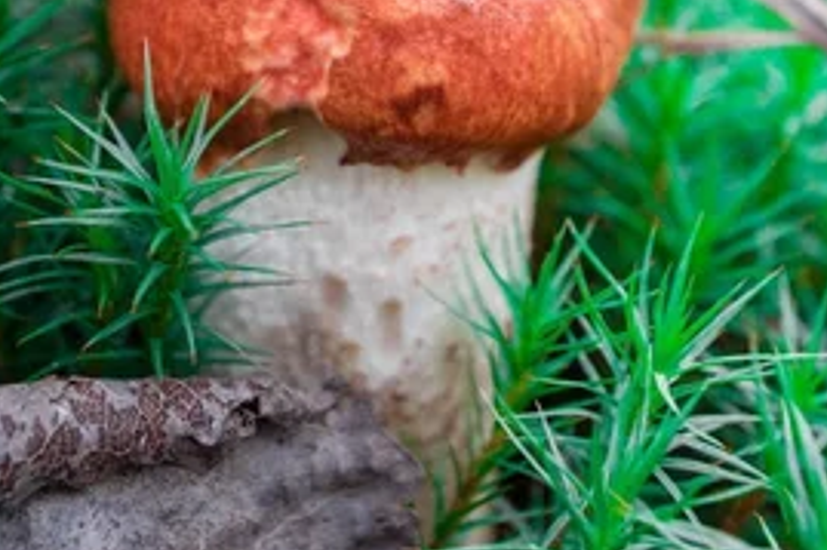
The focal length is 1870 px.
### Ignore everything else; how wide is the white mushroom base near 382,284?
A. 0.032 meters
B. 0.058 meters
A.

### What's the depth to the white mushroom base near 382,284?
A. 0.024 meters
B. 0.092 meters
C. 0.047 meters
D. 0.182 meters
D.

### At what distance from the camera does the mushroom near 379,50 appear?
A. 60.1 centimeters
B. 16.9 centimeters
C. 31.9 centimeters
B.

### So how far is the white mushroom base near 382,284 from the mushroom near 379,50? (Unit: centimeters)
2.6 centimeters

